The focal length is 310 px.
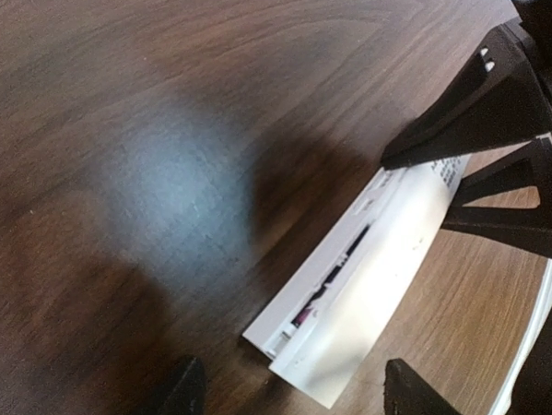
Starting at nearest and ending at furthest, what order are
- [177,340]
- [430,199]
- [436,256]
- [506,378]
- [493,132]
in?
[493,132] → [177,340] → [430,199] → [436,256] → [506,378]

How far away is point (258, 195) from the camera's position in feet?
0.381

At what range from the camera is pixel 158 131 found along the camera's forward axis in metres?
0.104

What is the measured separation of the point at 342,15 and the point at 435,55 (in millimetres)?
84

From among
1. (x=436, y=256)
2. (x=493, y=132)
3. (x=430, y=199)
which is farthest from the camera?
(x=436, y=256)

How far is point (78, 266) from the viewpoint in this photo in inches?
3.43

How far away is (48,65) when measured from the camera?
89mm

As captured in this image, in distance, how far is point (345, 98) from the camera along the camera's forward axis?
5.56 inches

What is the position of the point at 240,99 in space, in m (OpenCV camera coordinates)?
(-0.015, -0.043, 0.119)

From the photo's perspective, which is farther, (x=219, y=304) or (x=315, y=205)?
(x=315, y=205)

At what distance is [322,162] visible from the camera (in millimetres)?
130

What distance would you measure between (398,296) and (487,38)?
0.361ft

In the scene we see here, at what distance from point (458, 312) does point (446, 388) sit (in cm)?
4.8

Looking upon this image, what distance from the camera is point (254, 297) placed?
0.359 ft

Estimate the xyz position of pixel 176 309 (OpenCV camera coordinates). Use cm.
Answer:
(-3.4, 3.4, 9.8)

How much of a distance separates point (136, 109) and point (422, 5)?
0.763ft

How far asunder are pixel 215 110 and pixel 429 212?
3.79 inches

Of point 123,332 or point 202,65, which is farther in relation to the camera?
point 202,65

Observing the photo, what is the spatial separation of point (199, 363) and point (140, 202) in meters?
0.057

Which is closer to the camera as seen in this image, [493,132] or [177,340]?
[493,132]

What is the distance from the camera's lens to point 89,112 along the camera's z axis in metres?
0.095

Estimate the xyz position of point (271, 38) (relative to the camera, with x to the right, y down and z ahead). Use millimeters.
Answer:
(-3, -79, 130)

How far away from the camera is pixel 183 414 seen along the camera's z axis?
0.248 ft
